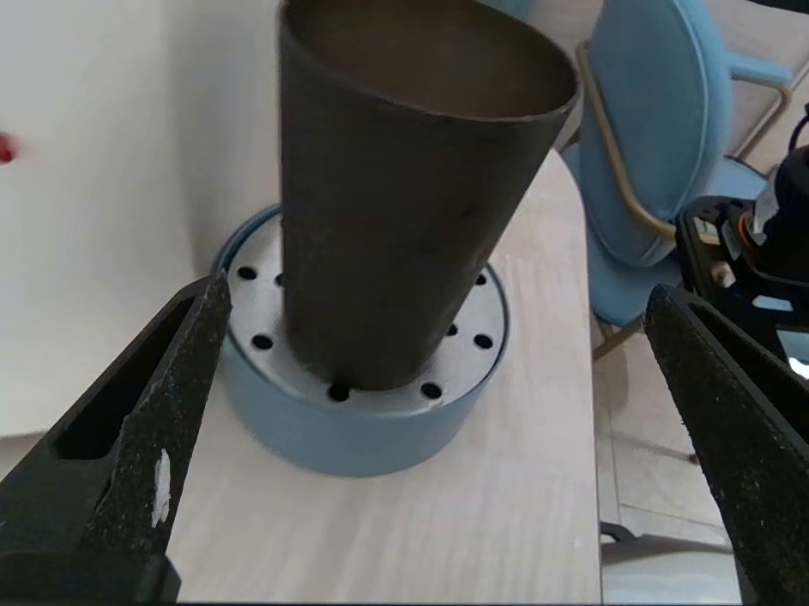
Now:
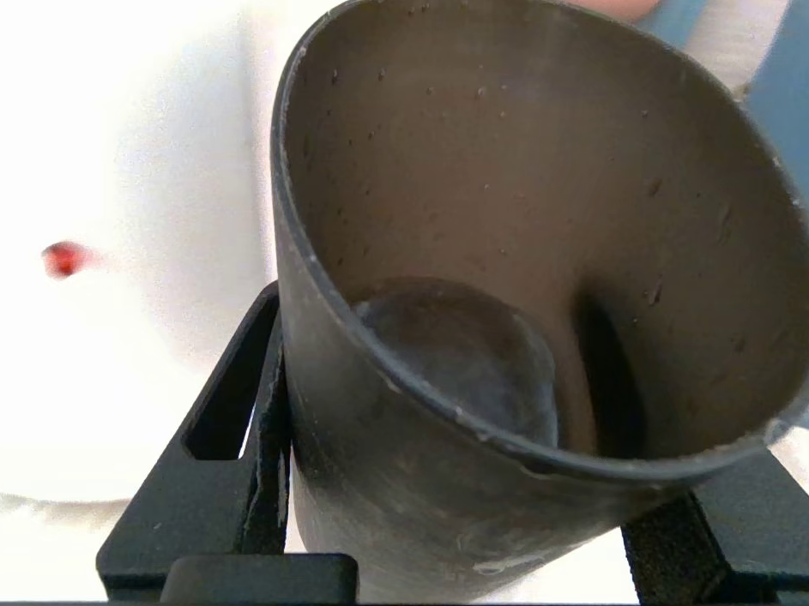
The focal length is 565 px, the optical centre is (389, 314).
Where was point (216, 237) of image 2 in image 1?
[138, 128]
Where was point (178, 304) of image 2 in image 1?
[108, 198]
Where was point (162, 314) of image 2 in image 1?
[93, 208]
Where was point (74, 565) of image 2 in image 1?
hidden
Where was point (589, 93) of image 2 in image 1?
out of view
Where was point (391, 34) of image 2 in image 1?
out of view
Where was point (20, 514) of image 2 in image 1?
out of view
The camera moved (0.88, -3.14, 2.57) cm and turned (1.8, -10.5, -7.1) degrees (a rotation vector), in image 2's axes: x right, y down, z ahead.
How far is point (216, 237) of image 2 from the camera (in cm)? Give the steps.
Same point in image 1: (138, 128)
Lens distortion: small
Corrected for the turn = (138, 128) rotated by (-1.8, 10.5, 7.1) degrees = (277, 136)
Disparity in y = 136 - 237 = -101 px
Pixels from centre = 136 - 314 = -178 px
Depth = (focal length * move down - pixels from centre * move ahead) / disparity = (565 * (-3.14) - (-178) * 2.57) / (-101) = (-1774.1 - (-457.46)) / (-101) = -1316.64 / (-101) = 13.0 cm
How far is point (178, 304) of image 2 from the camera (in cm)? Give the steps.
Same point in image 1: (108, 198)
Lens distortion: small
Corrected for the turn = (108, 198) rotated by (-1.8, 10.5, 7.1) degrees = (242, 198)
Disparity in y = 198 - 304 = -106 px
Pixels from centre = 198 - 314 = -116 px
Depth = (focal length * move down - pixels from centre * move ahead) / disparity = (565 * (-3.14) - (-116) * 2.57) / (-106) = (-1774.1 - (-298.12)) / (-106) = -1475.98 / (-106) = 13.9 cm
